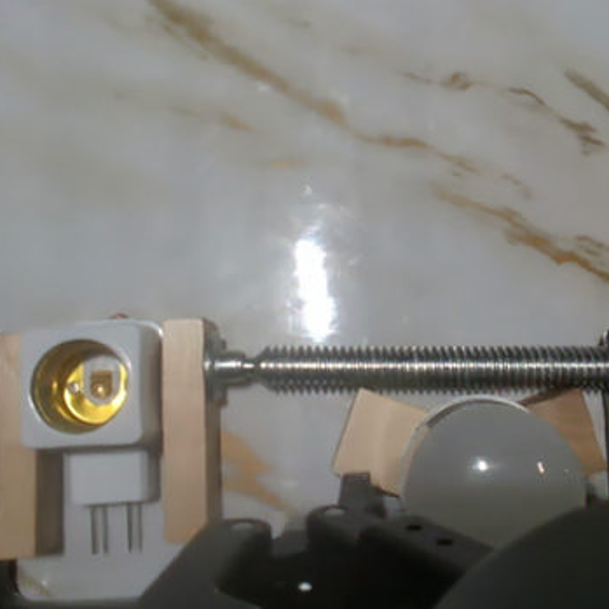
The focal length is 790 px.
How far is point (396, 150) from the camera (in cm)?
30.9
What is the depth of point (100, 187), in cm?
30.5
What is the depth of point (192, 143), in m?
0.31
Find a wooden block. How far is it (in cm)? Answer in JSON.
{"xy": [189, 414], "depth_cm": 27.2}
